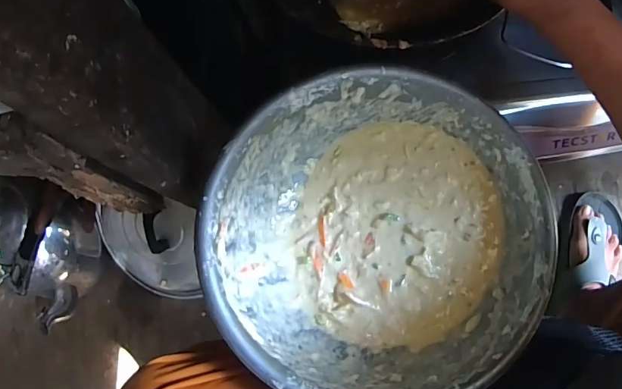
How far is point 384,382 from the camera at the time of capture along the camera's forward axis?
11.84 inches

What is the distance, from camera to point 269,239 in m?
0.359

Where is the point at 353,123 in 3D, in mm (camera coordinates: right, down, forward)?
(33, -56, 368)

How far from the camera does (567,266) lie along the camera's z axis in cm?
58.9

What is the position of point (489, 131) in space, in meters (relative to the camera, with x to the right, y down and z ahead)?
(0.132, -0.044, 0.328)

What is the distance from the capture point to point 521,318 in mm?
283

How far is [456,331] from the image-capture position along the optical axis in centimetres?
33.1

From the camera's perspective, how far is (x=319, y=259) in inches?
14.17

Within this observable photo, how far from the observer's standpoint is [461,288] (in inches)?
13.37

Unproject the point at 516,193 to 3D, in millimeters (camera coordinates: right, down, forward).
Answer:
(152, 3, 326)

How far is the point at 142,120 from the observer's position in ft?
0.890

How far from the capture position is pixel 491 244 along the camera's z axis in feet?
1.116
